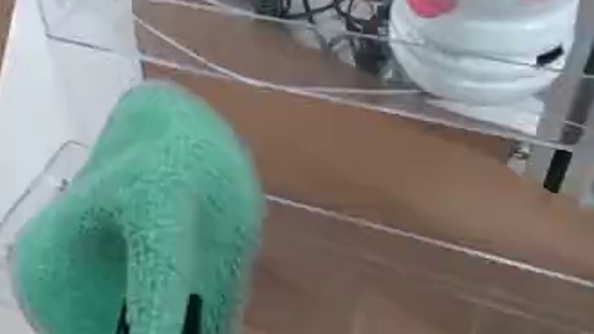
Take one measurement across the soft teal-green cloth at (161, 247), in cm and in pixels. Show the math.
Physical size ~ 4.7 cm
Edges: (73, 181), (239, 307)
Size in the image = sqrt((239 - 73)**2 + (307 - 181)**2) = 208 px
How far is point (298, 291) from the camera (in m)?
0.415
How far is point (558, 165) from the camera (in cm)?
43.8
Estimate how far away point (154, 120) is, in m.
0.166
